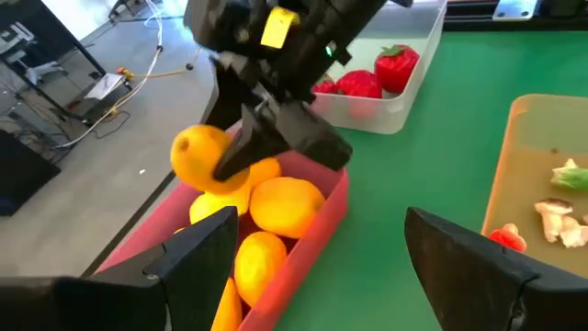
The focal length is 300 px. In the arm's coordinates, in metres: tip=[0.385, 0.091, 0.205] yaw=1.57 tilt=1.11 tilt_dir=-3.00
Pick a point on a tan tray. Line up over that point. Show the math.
Tan tray: pixel (546, 136)
Going straight down, the gripper lands: below the picture
Error right in the picture ≈ 0.210 m
Error up in the picture ≈ 0.175 m
Picture right, in the arm's axes = (cos(yaw), sin(yaw)) = (cos(1.57), sin(1.57)) = (0.001, 1.000)
Picture up, in the arm's axes = (-sin(yaw), cos(yaw)) = (-1.000, 0.001)
Move = error right × picture right + error up × picture up = 0.210 × (0.001, 1.000) + 0.175 × (-1.000, 0.001) = (-0.175, 0.210) m
New position = tip + move = (0.385, 0.091) + (-0.175, 0.210) = (0.210, 0.301) m
Distance to move = √((-0.175)² + 0.210²) = 0.273 m
Lined up before the move (within 0.02 m)? 0.273 ≥ 0.02, so no
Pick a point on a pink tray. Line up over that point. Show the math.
Pink tray: pixel (168, 219)
Going straight down, the gripper lands: below the picture
Error right in the picture ≈ -0.227 m
Error up in the picture ≈ 0.143 m
Picture right, in the arm's axes = (cos(yaw), sin(yaw)) = (cos(1.57), sin(1.57)) = (0.001, 1.000)
Picture up, in the arm's axes = (-sin(yaw), cos(yaw)) = (-1.000, 0.001)
Move = error right × picture right + error up × picture up = -0.227 × (0.001, 1.000) + 0.143 × (-1.000, 0.001) = (-0.143, -0.227) m
New position = tip + move = (0.385, 0.091) + (-0.143, -0.227) = (0.242, -0.136) m
Distance to move = √((-0.143)² + (-0.227)²) = 0.268 m
Lined up before the move (within 0.02 m)? 0.268 ≥ 0.02, so no
